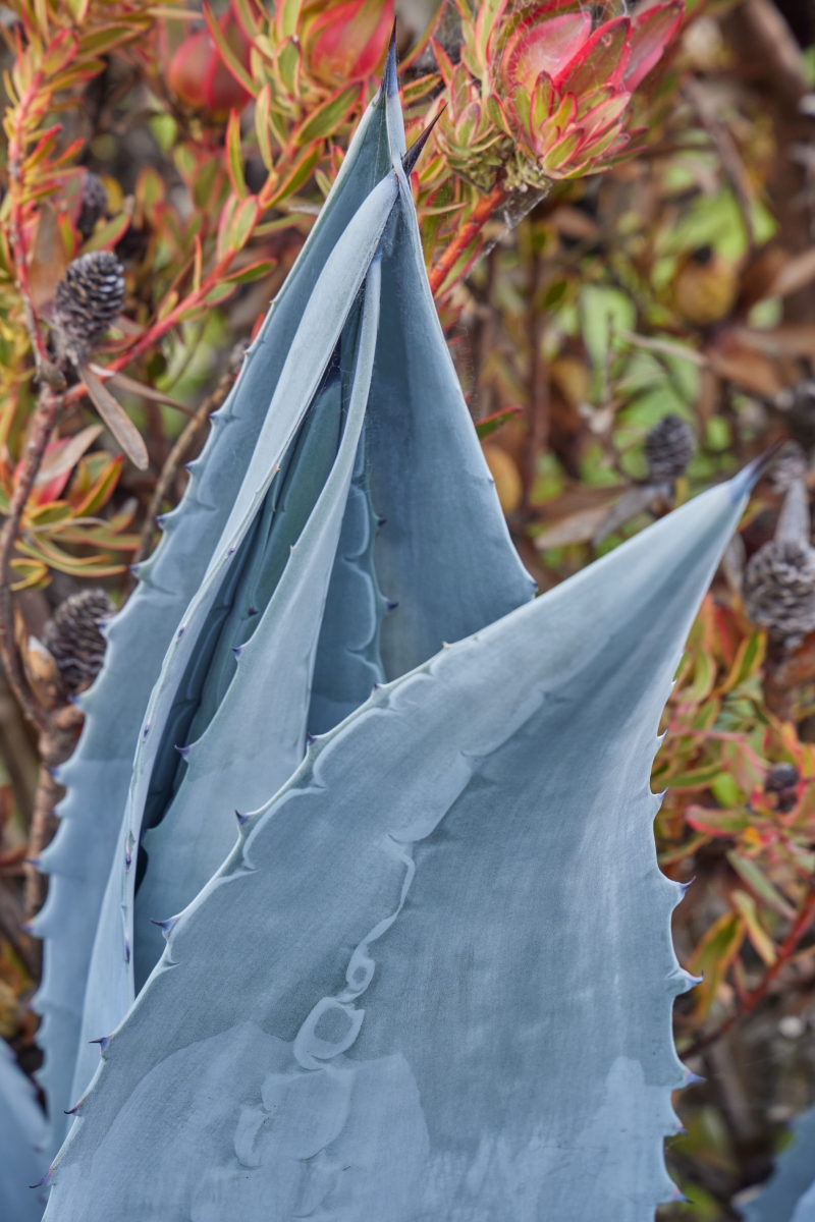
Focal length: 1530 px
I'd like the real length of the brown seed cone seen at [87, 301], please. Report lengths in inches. 1.5 inches
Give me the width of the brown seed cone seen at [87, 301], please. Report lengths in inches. 0.9 inches
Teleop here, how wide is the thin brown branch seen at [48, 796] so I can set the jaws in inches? 0.3 inches
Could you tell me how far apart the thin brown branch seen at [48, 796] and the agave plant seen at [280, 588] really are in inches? 7.8 inches
